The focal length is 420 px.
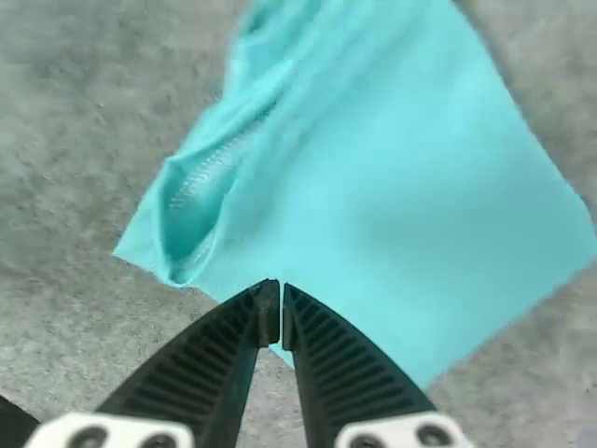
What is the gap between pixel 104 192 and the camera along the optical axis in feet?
0.626

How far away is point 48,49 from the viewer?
16.6 centimetres

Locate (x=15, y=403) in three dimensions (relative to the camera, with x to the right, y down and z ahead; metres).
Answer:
(-0.171, 0.105, 0.244)

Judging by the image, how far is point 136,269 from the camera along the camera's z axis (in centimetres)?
20.7

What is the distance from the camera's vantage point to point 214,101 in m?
0.174

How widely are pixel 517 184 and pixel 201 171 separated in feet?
0.455

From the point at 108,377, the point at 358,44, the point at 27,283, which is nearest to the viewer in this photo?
the point at 358,44

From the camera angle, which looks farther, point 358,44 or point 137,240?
point 137,240

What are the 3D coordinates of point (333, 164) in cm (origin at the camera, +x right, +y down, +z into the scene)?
(1.1, -2.6, 18.3)

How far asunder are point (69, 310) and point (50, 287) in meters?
0.015

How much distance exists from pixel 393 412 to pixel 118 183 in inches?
6.18

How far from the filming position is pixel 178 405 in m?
0.082

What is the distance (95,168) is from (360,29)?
0.127m

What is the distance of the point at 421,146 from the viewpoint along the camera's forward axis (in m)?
0.180

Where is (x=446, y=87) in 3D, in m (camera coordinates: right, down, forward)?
(0.056, -0.056, 0.171)

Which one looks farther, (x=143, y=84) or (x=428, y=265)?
(x=428, y=265)

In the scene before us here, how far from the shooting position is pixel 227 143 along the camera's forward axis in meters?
0.175

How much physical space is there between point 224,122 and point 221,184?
26 mm

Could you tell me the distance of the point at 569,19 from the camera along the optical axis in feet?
0.529

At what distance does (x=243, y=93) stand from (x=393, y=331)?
0.132m

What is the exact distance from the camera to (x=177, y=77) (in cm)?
17.0

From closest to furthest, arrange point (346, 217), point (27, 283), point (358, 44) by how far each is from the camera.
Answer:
point (358, 44) < point (346, 217) < point (27, 283)
